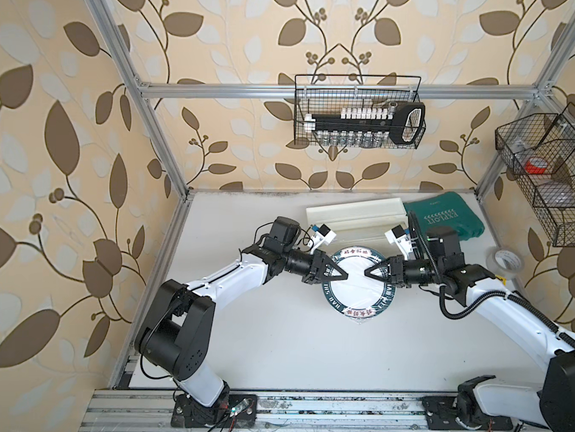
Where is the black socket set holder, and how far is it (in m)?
(403, 123), 0.856 m
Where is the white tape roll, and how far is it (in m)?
(502, 261), 1.024 m
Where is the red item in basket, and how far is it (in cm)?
(537, 165), 82.4 cm
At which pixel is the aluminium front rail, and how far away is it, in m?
(102, 413), 0.767 m
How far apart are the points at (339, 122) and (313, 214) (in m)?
0.328
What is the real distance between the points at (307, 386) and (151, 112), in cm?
94.3
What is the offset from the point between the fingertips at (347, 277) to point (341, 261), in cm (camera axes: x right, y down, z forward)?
-1.3, -3.9, 1.1
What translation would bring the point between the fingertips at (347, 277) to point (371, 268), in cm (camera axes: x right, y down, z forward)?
5.8, -2.4, -1.2
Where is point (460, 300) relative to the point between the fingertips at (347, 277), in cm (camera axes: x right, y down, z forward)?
20.2, 1.6, -16.8
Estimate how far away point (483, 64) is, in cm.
88.8
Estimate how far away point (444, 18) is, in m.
0.799
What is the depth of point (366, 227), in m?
1.041
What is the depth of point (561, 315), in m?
0.872
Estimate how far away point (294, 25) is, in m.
0.812
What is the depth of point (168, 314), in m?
0.511
